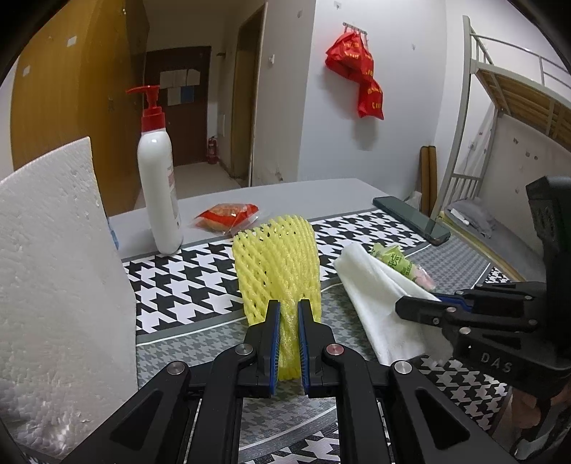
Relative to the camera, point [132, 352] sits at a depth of 12.6 cm.
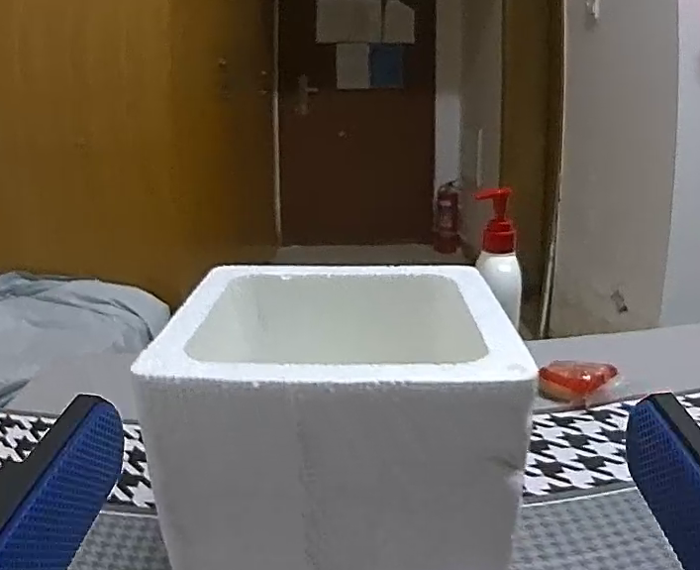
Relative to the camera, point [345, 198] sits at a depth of 404.3 cm.
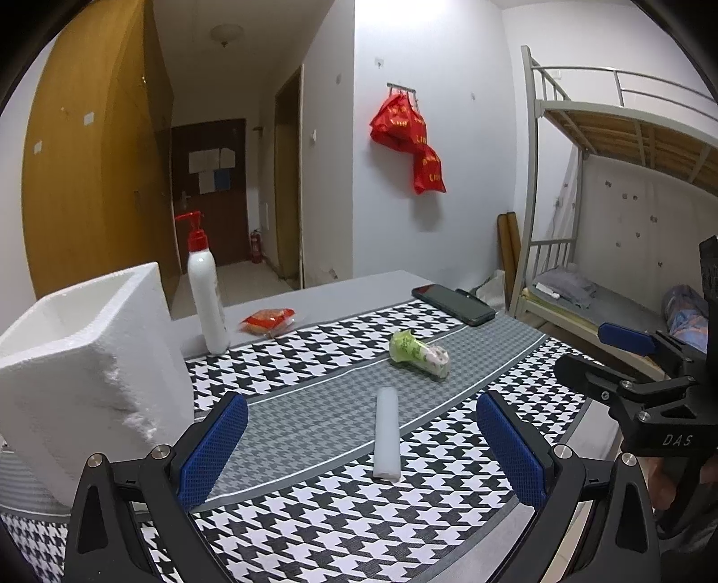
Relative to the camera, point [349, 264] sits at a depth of 152.9 cm.
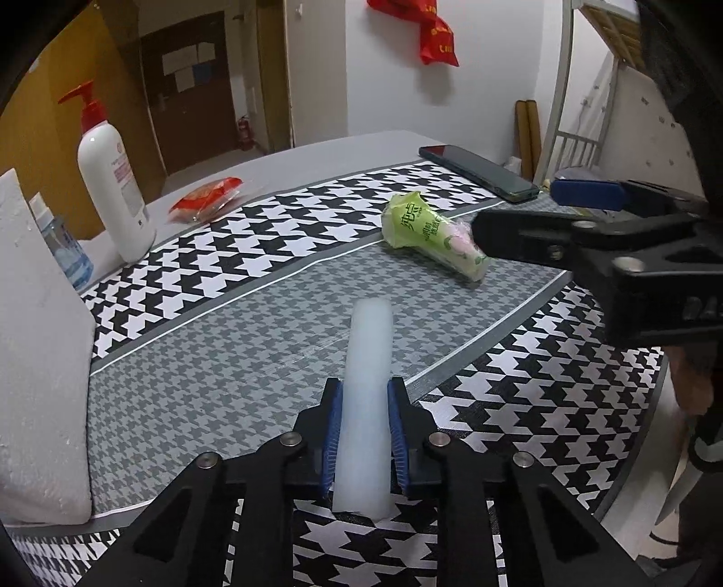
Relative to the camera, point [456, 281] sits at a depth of 18.0 cm.
